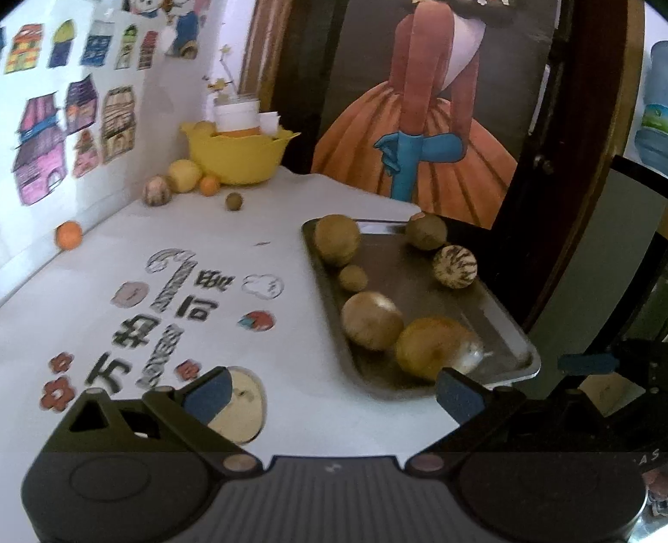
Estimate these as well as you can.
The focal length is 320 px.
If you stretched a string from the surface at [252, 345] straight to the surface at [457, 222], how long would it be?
Approximately 863 mm.
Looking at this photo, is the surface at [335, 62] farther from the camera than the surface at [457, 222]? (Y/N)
N.
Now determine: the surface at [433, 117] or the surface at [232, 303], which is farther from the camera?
The surface at [433, 117].
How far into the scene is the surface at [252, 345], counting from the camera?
Approximately 242 mm.
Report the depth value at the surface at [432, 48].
Approximately 680 mm.
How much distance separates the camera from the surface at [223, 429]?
Approximately 172 mm.
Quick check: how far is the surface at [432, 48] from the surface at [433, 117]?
Approximately 204 mm.
